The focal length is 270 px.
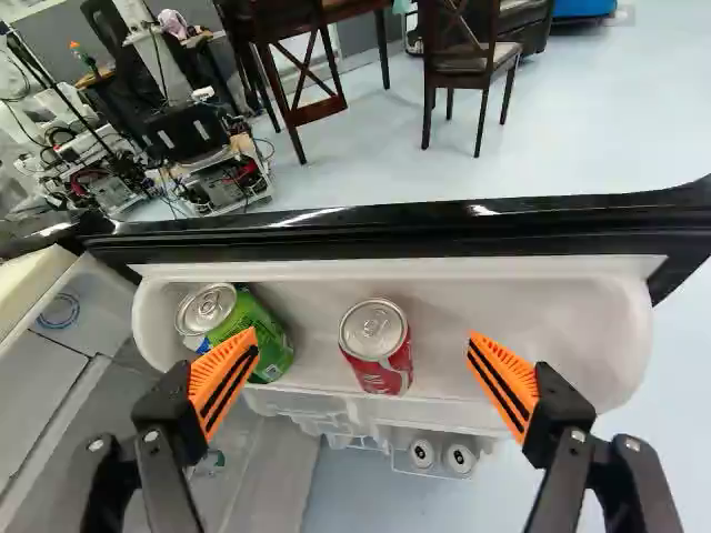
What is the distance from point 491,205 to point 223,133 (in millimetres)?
1516

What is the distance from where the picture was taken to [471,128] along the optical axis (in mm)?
1821

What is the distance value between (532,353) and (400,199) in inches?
52.26

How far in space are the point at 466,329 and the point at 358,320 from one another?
11.0cm

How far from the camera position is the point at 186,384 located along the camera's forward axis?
4.82 inches

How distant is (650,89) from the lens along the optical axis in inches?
70.47

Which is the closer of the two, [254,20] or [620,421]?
[620,421]

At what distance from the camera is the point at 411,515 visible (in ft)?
2.108

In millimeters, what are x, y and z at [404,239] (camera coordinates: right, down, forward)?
(24, -24, 171)

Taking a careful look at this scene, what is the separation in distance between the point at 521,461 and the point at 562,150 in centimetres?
163.8

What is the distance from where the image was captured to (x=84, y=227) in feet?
0.716

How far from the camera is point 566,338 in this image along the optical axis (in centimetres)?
20.8

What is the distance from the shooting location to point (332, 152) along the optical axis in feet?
6.343

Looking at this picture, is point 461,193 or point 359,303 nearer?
point 359,303

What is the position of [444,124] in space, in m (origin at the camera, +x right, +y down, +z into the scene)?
(0.560, -1.096, 1.912)

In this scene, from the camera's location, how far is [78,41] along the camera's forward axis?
1.948m

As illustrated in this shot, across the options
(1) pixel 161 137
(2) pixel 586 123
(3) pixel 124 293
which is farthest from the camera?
(2) pixel 586 123
